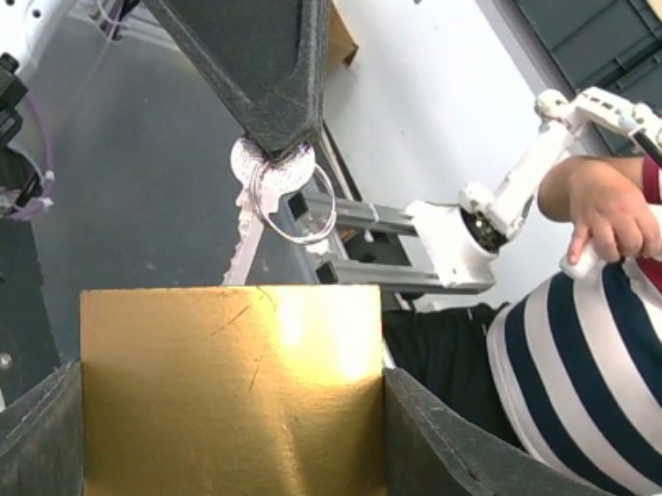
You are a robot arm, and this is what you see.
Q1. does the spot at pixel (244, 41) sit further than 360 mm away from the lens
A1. no

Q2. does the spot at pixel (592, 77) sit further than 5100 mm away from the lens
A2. no

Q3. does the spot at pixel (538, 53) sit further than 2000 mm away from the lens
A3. yes

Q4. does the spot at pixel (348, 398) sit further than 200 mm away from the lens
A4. no

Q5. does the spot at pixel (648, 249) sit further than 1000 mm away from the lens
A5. no

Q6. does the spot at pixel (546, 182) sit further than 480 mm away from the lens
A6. yes

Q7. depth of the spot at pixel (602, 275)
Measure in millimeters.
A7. 906 mm or so.

